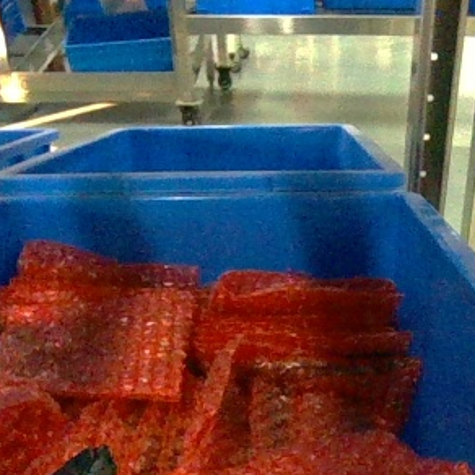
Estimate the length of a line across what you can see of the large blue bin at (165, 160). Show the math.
Physical span ≈ 35.5 cm
Endpoints: (23, 163), (387, 156)
Span in pixels = sqrt((387 - 23)^2 + (163 - 156)^2) = 364 px
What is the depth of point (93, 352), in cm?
41.3
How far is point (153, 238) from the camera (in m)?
0.533
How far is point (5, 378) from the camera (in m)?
0.397
